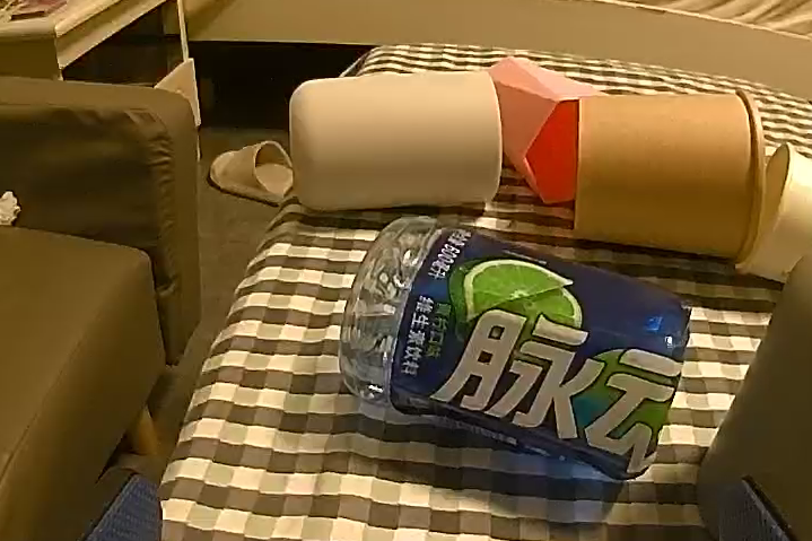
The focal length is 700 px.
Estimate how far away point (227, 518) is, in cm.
21.9
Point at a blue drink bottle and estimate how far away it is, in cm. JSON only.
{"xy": [522, 356], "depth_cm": 21.4}
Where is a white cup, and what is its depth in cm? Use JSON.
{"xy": [396, 139], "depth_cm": 33.3}
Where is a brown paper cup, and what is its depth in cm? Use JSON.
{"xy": [669, 175], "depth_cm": 30.4}
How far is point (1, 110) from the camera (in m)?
0.649
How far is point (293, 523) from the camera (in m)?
0.219
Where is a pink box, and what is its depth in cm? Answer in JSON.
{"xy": [543, 139], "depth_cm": 36.0}
